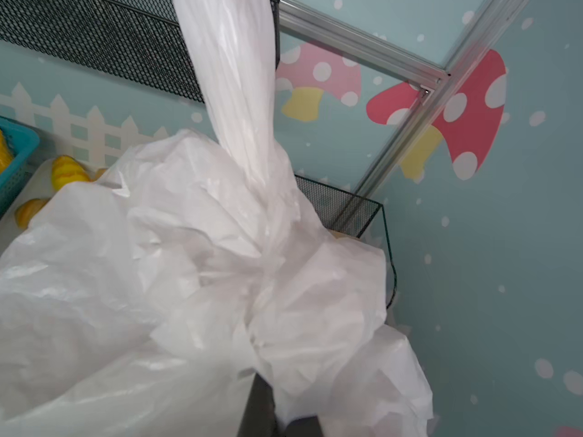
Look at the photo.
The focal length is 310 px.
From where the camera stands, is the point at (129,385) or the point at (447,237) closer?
The point at (129,385) is the nearer one.
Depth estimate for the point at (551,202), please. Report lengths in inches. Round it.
It's 14 inches away.
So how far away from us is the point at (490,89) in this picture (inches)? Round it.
19 inches or so.
